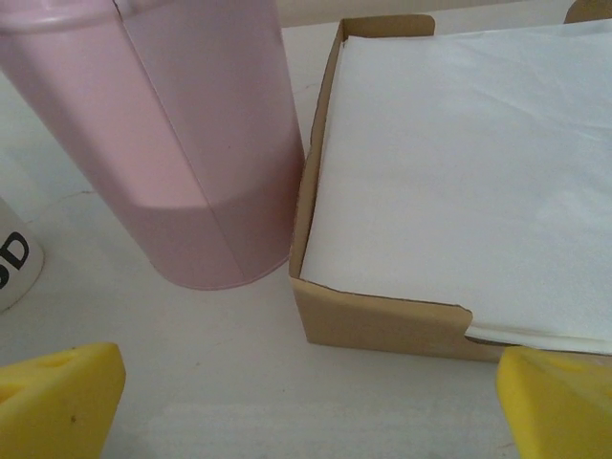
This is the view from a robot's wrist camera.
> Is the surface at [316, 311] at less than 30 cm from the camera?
yes
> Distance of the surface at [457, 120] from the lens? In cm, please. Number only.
18.9
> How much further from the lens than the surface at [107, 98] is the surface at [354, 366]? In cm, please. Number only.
5.2
